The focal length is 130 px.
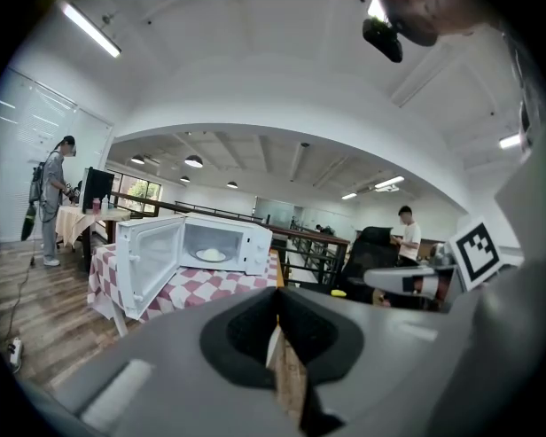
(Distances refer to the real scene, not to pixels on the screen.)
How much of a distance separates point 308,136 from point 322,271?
162.4cm

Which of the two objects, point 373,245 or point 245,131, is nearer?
point 373,245

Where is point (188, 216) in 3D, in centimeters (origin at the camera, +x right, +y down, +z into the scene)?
(-39.9, -0.9, 57.0)

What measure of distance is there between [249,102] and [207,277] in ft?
7.033

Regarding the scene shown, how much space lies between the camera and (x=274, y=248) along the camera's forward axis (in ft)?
4.500

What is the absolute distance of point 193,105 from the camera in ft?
5.097

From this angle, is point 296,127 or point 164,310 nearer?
point 164,310

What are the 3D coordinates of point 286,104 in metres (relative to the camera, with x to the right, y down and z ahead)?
(0.189, -1.570, 1.507)

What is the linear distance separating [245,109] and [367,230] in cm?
214.3

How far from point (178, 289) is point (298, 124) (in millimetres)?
1945

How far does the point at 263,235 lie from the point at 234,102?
2015mm

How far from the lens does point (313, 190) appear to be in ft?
17.749

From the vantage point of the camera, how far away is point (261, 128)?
1535mm

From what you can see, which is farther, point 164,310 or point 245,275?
point 245,275

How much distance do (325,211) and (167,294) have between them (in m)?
5.652

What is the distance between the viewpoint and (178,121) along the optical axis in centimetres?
153.8

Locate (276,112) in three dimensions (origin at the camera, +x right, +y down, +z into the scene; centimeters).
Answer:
(4.2, -141.2, 150.5)

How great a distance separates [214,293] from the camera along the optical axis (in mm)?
448

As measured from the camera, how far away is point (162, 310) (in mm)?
375

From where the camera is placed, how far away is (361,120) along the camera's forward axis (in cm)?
146.4

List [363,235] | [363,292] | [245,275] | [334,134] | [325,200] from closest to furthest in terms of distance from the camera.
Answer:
[245,275] < [363,292] < [363,235] < [334,134] < [325,200]

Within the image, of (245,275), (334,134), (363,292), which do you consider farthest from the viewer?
(334,134)

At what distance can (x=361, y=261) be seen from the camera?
1.176 metres
